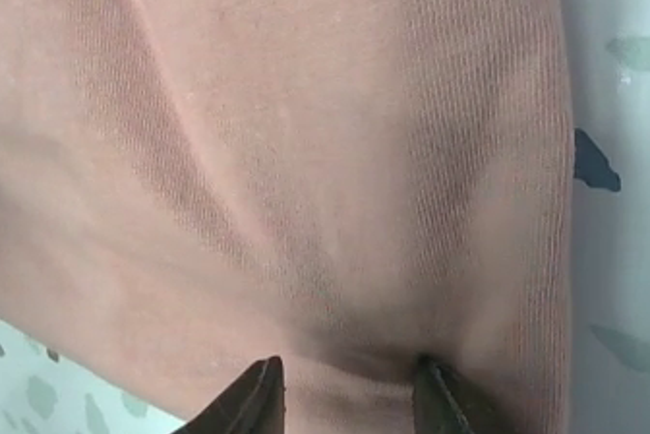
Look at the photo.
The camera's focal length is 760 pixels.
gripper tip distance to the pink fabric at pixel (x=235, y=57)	2.5 inches
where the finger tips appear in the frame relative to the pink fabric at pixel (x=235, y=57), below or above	below
